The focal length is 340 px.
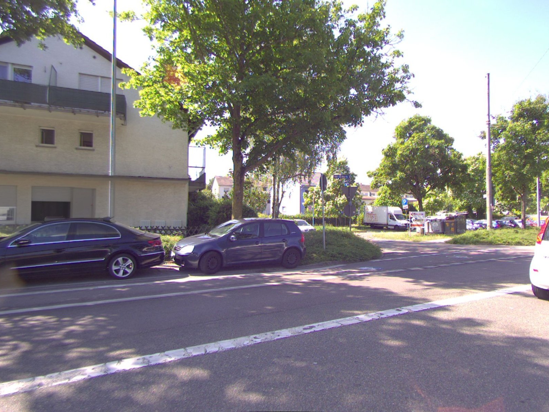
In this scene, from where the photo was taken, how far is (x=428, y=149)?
2510cm

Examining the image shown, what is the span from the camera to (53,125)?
16.4 m

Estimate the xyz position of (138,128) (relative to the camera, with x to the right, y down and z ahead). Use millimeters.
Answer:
(-7023, -3832, 17779)

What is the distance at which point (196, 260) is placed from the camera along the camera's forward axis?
9.30m

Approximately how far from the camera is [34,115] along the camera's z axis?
1618 cm

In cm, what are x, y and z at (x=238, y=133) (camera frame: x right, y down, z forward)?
(-143, -283, 1380)

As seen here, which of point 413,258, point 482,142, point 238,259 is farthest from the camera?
point 482,142

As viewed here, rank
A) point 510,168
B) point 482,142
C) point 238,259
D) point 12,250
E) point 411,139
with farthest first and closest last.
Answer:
1. point 411,139
2. point 482,142
3. point 510,168
4. point 238,259
5. point 12,250

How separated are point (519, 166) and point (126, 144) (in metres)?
23.9

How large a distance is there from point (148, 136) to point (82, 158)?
3280mm

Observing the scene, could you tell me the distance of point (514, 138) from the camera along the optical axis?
77.9 feet

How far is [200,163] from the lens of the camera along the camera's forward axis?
20.1m

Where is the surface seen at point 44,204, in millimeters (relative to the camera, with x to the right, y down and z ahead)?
(-10857, -73, 16338)

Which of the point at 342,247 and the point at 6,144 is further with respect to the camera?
the point at 6,144

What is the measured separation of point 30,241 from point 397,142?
84.0 feet

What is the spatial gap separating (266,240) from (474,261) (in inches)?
262

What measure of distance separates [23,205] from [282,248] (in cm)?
1634

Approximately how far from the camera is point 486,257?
1149cm

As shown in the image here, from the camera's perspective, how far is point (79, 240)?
26.2ft

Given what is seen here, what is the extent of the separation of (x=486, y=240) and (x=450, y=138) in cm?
1159

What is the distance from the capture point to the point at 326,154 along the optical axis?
22.4 metres

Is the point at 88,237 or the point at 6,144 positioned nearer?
the point at 88,237

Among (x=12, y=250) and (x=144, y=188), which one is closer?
(x=12, y=250)
